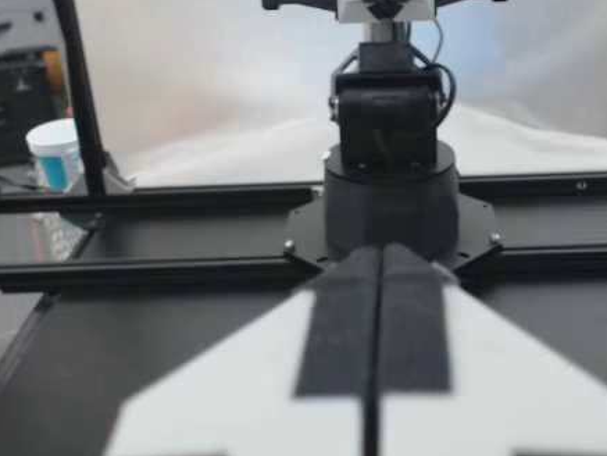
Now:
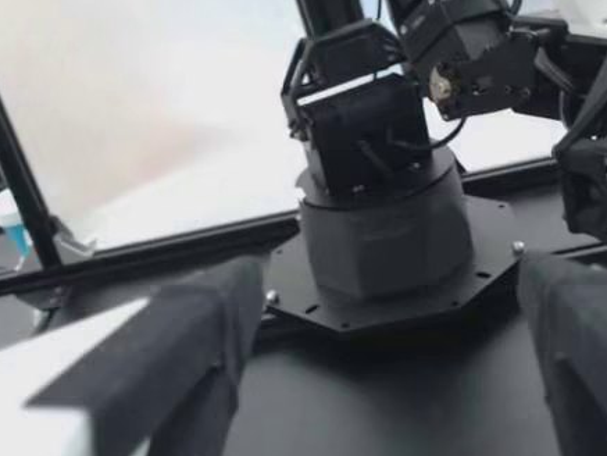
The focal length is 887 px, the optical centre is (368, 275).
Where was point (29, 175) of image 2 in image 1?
[93, 112]
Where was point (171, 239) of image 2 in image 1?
[201, 188]
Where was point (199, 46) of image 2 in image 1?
[255, 30]
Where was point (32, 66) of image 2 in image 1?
[114, 21]
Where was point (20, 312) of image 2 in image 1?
[62, 228]
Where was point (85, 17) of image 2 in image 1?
out of view
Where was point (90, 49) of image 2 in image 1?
[165, 16]
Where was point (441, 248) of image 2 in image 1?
[433, 228]
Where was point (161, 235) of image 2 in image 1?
[193, 184]
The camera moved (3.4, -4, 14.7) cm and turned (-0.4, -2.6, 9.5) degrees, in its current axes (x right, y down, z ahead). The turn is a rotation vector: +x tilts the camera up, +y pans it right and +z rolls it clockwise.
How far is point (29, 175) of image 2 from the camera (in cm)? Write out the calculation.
Same point in image 1: (93, 112)
Lens distortion: small
Without the rotation = (93, 112) rotated by (0.4, 2.6, -9.5) degrees = (113, 152)
Parallax in x = 113 - 29 = 84 px
Pixels from centre = 113 - 368 = -255 px
Depth = (focal length * move right - pixels from centre * move ahead) / parallax = (887 * 3.4 - (-255) * 14.7) / 84 = (3015.8 - (-3748.5)) / 84 = 6764.3 / 84 = 80.5 cm
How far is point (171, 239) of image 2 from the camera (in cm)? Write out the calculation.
Same point in image 1: (201, 188)
Lens distortion: small
Without the rotation = (201, 188) rotated by (0.4, 2.6, -9.5) degrees = (230, 208)
Parallax in x = 230 - 171 = 59 px
Pixels from centre = 230 - 368 = -138 px
Depth = (focal length * move right - pixels from centre * move ahead) / parallax = (887 * 3.4 - (-138) * 14.7) / 59 = (3015.8 - (-2028.6)) / 59 = 5044.4 / 59 = 85.5 cm
